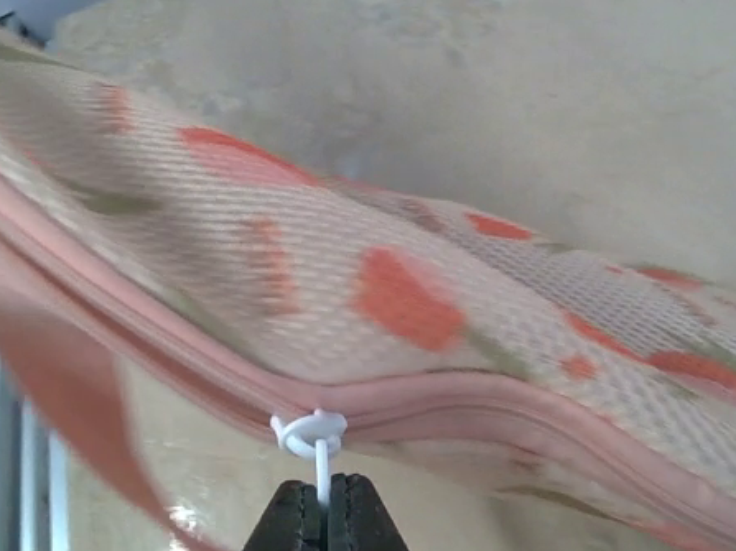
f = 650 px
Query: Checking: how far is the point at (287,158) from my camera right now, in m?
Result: 0.386 m
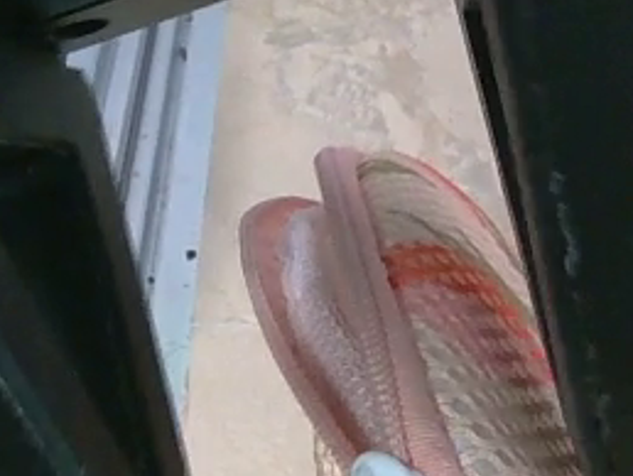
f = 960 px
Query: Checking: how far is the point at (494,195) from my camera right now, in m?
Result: 0.393 m
